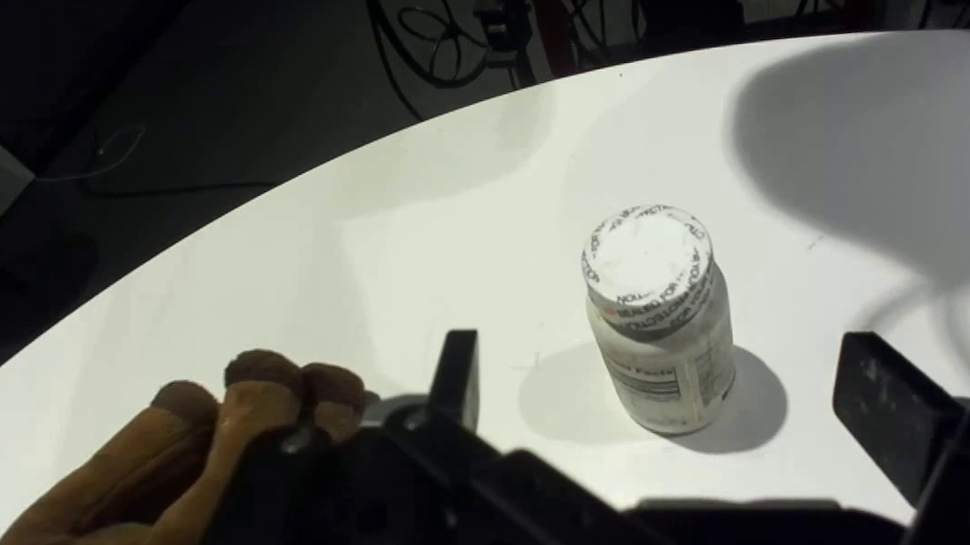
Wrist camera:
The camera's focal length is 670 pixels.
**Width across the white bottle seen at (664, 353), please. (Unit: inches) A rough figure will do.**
2 in

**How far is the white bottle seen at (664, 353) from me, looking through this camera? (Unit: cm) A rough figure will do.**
21 cm

